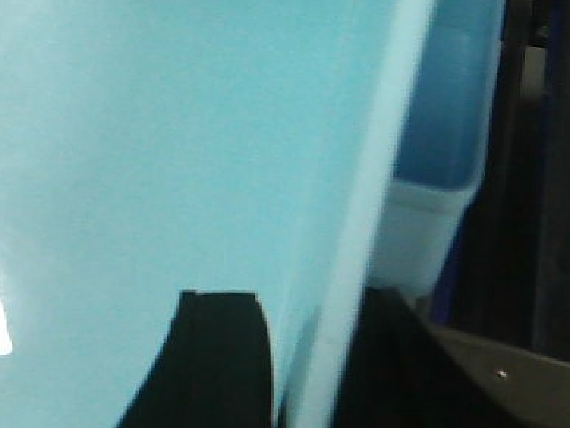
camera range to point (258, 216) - 180 mm.
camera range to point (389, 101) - 100 mm.
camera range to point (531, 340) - 361 mm.
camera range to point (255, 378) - 91 mm.
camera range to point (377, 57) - 112 mm.
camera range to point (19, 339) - 184 mm.
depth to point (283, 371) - 105 mm.
